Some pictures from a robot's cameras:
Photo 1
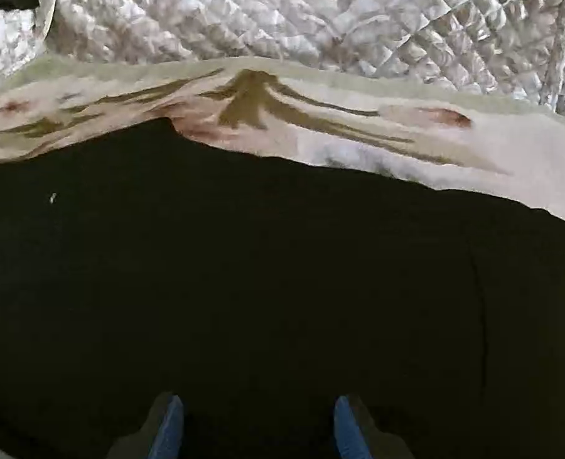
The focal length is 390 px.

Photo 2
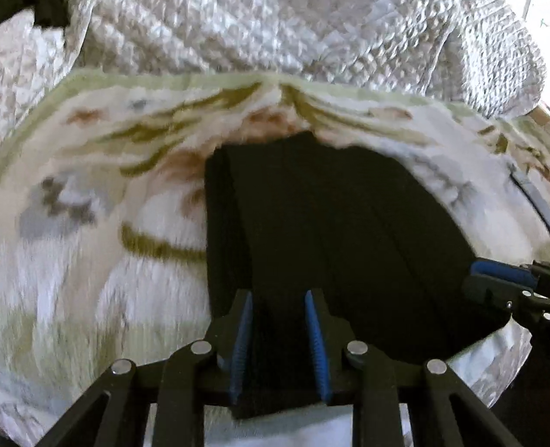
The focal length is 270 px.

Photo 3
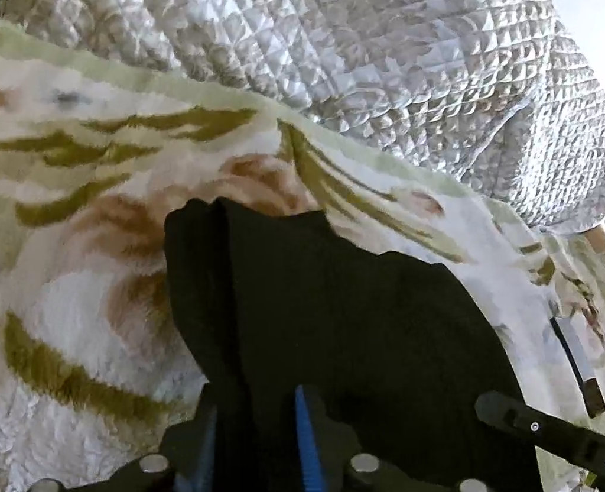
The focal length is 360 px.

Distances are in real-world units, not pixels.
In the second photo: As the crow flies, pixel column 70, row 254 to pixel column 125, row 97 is 27.3 centimeters.
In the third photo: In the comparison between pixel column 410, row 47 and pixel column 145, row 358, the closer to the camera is pixel column 145, row 358.
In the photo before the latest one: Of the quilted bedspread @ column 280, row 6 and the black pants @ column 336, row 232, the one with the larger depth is the quilted bedspread.
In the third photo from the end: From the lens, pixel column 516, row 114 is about 36.8 centimeters away.
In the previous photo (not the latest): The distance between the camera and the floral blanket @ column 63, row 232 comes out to 15.3 centimeters.
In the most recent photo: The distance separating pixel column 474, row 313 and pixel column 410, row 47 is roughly 40.3 centimeters.
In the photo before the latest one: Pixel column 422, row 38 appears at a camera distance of 42.9 centimeters.
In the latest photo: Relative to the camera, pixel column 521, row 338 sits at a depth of 35.2 centimeters.
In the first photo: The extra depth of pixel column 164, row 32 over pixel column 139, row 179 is 28.3 centimeters.
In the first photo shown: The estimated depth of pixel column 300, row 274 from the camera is 16.1 centimeters.
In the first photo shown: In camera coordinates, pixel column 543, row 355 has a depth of 12.8 centimeters.
